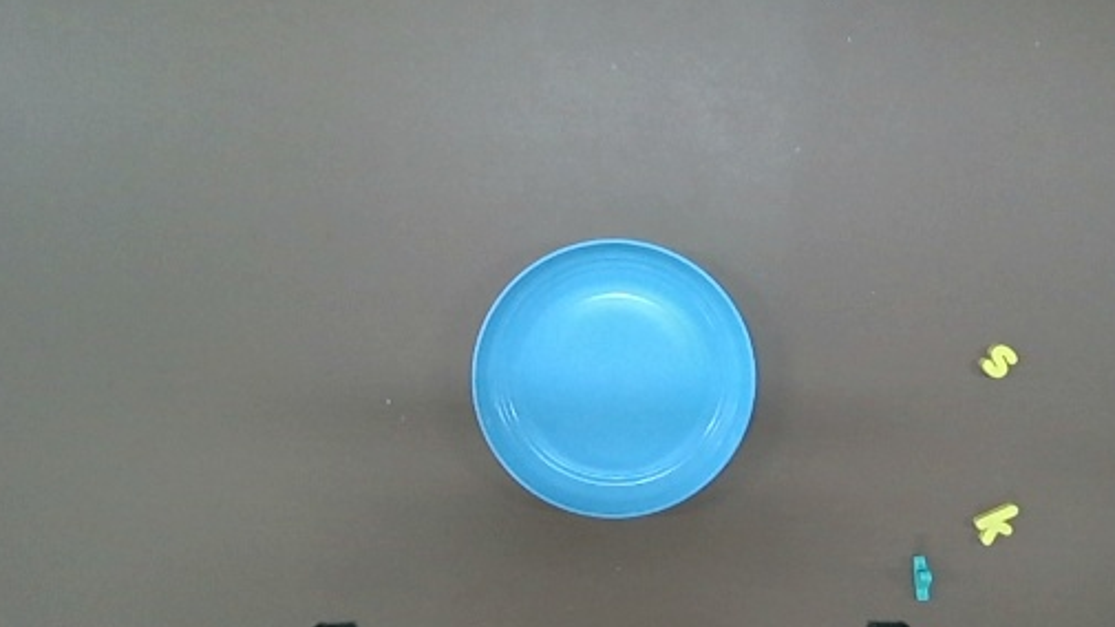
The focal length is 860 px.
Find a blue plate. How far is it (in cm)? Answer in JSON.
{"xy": [614, 358], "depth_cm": 61.4}
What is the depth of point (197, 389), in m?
0.615
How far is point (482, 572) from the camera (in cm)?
63.5
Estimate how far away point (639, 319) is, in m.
0.612
